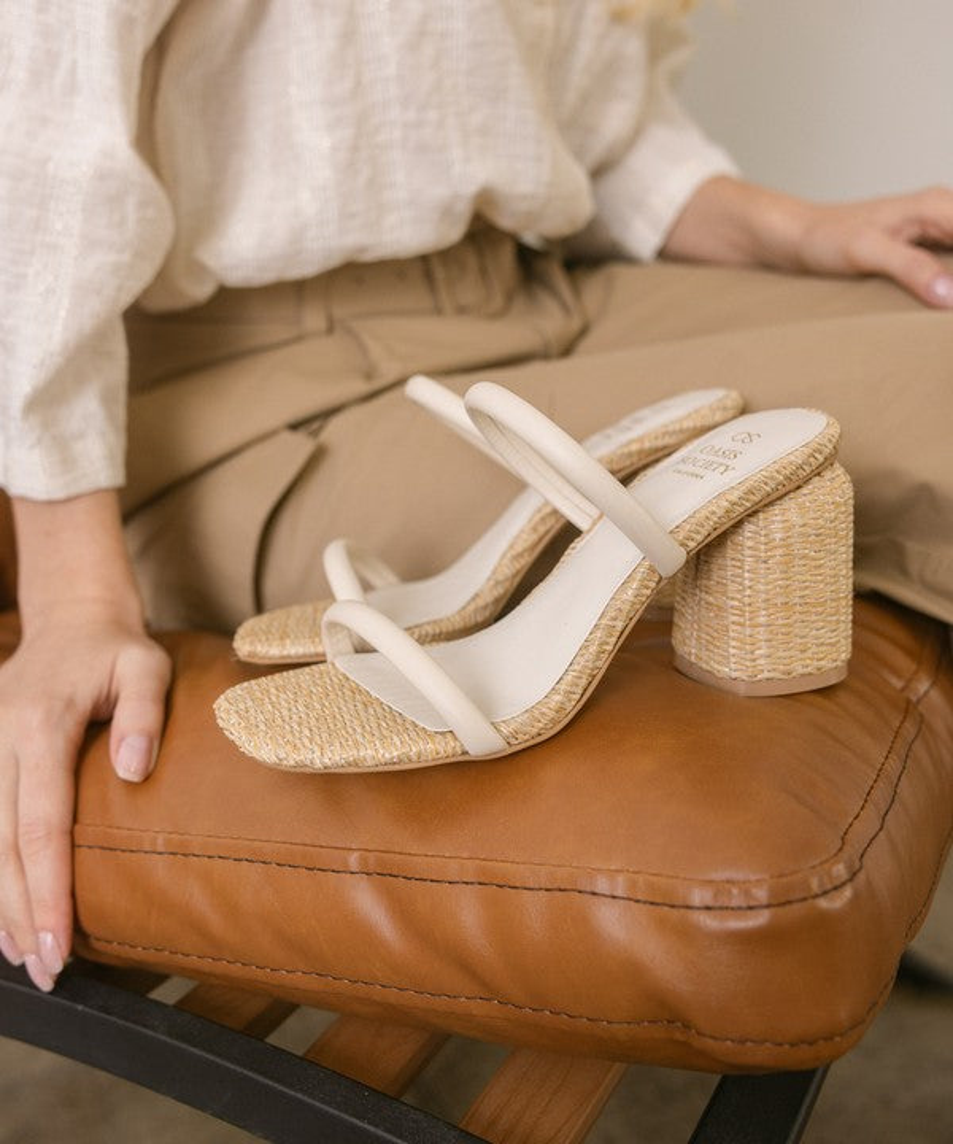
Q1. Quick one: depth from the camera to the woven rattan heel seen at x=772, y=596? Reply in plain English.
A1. It's 632 millimetres away.

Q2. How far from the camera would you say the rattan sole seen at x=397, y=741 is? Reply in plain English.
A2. I'd say 615 millimetres.

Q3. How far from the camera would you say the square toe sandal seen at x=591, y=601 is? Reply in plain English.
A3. That's 650 millimetres.

